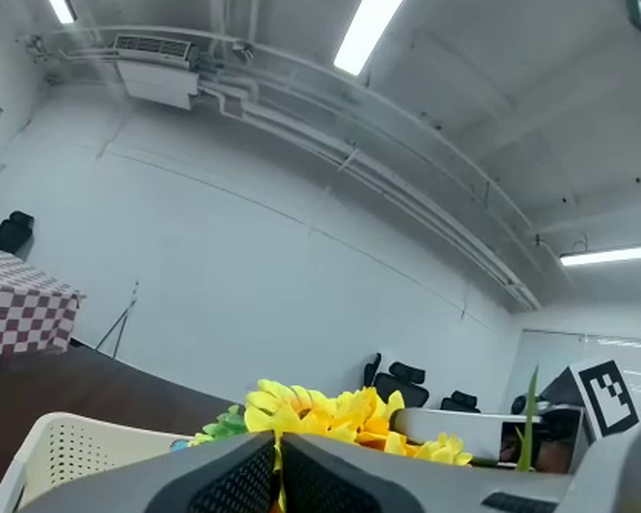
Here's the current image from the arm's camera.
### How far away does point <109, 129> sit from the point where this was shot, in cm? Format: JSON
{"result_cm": 193.1}

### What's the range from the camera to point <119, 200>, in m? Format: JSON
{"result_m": 1.841}

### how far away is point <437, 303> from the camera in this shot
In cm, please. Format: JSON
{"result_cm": 280.7}

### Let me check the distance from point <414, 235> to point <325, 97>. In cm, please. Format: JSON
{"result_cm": 181.2}

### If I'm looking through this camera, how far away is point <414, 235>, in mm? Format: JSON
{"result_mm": 2878}

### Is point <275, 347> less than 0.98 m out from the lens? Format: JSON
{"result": false}

